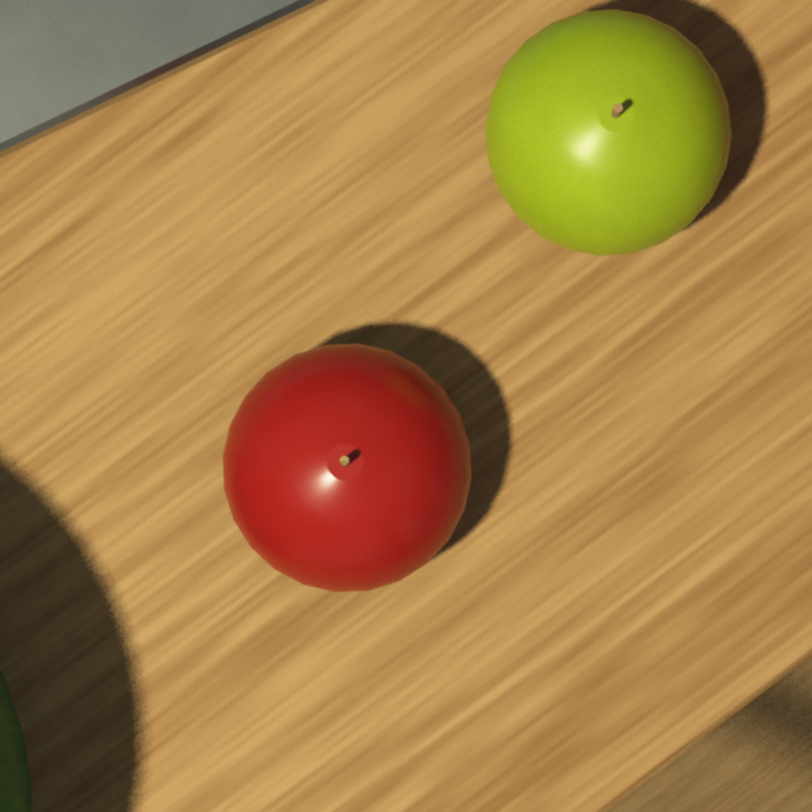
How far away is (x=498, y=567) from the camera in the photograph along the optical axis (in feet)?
2.96

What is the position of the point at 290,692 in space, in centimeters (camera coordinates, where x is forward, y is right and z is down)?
(90.1, -3.5, 8.6)

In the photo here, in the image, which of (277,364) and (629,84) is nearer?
(629,84)

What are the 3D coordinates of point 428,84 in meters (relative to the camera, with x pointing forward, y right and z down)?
(0.914, 0.007, -0.098)

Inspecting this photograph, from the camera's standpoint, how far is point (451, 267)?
0.91 m

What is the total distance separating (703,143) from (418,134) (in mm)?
100

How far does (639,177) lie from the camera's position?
849 mm

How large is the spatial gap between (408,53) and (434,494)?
0.15 meters

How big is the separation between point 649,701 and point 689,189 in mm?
157

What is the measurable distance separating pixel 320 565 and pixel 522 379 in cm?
9.9

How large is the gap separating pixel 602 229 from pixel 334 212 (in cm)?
9.4

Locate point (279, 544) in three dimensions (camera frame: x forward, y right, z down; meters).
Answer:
(0.850, -0.036, 0.039)

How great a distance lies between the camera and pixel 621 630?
90.2 cm

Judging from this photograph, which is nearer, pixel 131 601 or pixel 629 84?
pixel 629 84

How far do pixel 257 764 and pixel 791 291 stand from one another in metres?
0.22

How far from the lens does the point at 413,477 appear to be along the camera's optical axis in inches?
33.19

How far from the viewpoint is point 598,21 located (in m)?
0.86

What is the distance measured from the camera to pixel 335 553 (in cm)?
84.6

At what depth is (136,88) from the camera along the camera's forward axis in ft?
2.97

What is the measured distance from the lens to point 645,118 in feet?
2.78
